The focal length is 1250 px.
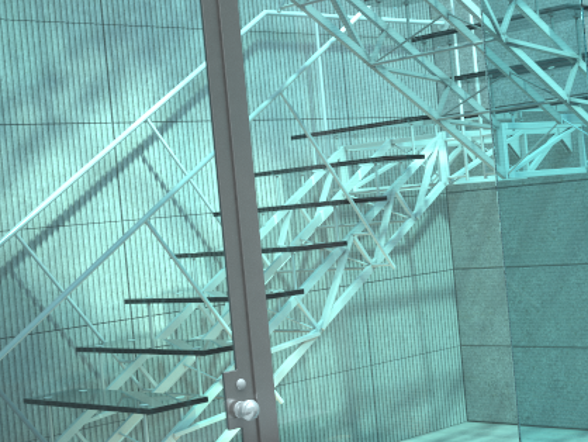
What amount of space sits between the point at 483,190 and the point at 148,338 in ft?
4.11

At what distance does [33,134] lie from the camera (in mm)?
2821

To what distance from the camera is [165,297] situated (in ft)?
9.88

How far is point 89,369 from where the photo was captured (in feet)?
9.43

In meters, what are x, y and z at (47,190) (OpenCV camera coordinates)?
(-0.54, -0.07, 2.83)

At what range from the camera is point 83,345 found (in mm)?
2870

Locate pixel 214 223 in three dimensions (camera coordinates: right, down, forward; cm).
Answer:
(-19, 1, 312)

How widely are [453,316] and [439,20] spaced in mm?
875

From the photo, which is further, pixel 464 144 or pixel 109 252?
pixel 464 144

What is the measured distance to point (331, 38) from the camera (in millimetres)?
3393

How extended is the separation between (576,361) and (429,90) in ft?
2.97

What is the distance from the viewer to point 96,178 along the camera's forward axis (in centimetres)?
291

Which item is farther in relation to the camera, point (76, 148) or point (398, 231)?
point (398, 231)

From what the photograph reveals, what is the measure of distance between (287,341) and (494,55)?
1.16 metres

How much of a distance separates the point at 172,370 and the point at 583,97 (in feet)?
4.65

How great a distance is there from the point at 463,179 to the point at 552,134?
0.30m

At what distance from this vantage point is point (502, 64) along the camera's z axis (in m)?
3.75

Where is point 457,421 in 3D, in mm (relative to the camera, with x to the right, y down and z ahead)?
(480, 589, 3630)

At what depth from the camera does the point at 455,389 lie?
11.9ft

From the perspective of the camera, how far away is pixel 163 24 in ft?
10.0

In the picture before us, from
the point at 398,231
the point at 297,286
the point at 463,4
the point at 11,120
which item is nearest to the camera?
the point at 11,120

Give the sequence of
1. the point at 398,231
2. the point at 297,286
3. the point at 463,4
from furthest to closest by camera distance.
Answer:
1. the point at 463,4
2. the point at 398,231
3. the point at 297,286
